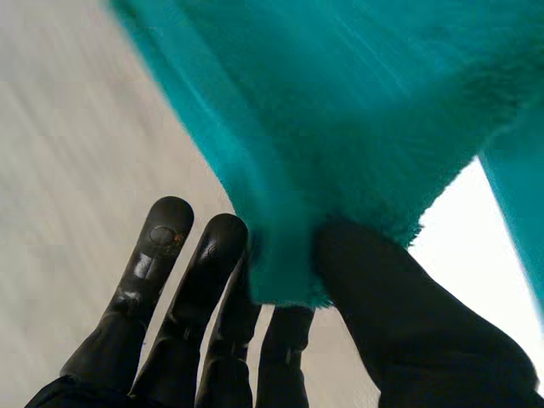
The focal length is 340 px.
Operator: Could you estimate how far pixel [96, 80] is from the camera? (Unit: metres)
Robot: 0.544
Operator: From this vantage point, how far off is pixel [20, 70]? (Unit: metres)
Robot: 0.499
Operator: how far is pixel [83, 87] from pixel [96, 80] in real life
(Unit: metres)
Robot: 0.024
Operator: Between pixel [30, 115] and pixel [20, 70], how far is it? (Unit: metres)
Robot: 0.065
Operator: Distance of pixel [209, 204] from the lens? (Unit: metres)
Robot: 0.622
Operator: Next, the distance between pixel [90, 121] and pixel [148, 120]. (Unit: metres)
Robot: 0.089
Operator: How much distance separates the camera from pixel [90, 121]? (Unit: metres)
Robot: 0.541
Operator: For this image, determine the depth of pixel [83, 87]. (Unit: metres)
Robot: 0.536
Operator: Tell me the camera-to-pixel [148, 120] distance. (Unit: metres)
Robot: 0.577
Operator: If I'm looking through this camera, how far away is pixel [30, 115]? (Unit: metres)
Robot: 0.508
